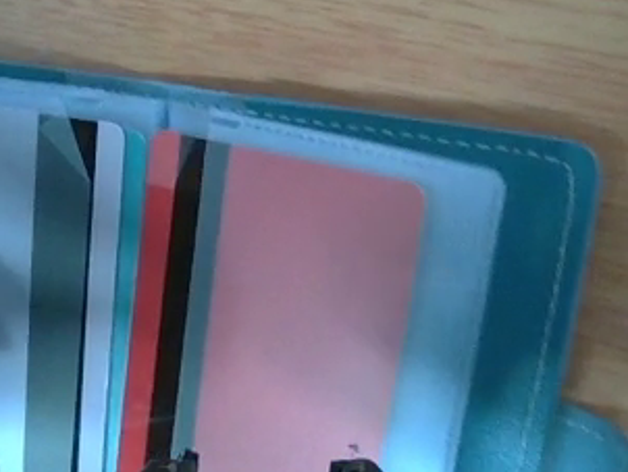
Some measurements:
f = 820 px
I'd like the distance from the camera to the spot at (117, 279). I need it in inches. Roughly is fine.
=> 6 in.
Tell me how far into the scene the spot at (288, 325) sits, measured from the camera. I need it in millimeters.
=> 138 mm.
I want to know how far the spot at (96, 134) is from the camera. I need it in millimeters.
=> 148 mm.
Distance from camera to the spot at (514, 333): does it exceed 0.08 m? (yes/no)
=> Yes.
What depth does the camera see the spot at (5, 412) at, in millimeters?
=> 164 mm.
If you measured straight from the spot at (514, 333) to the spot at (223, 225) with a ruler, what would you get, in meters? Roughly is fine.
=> 0.05 m.
